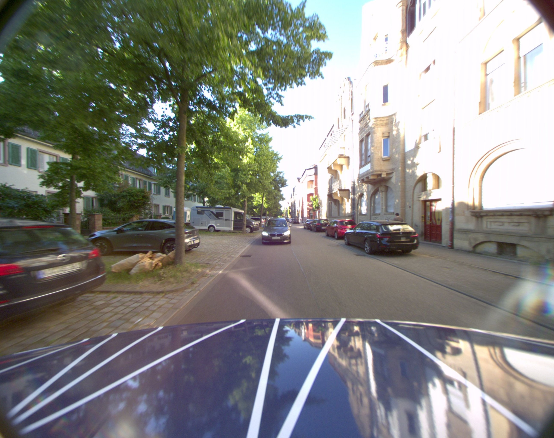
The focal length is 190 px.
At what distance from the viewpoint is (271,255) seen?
8.85 m

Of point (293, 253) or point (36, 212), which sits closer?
point (293, 253)

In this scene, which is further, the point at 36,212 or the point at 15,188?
the point at 15,188

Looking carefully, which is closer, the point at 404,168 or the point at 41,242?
the point at 41,242

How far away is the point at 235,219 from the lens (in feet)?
64.0

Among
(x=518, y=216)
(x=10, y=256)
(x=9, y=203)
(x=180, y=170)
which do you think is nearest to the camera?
(x=10, y=256)

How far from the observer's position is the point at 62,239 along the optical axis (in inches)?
123

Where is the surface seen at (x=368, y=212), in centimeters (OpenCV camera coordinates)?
(755, -70, 1633)

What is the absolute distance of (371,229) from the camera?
28.0 ft

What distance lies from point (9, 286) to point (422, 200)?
46.0 ft

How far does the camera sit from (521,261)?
20.4 feet

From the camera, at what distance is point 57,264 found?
9.09 feet

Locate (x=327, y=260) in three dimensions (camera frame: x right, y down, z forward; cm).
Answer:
(199, 155, 775)

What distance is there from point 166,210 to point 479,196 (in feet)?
105

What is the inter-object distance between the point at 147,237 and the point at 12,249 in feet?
16.7

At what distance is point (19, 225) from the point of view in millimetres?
10254

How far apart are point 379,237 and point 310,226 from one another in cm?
1825

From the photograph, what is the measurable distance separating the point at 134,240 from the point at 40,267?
5375 millimetres

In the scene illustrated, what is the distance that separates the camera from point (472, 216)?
7.80m

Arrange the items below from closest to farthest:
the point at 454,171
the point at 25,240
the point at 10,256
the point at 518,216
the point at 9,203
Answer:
the point at 10,256 < the point at 25,240 < the point at 518,216 < the point at 454,171 < the point at 9,203

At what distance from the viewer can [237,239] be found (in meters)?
15.0

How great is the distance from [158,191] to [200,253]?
21.7 meters

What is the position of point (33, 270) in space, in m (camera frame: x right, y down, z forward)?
(-3.11, 0.62, 2.46)
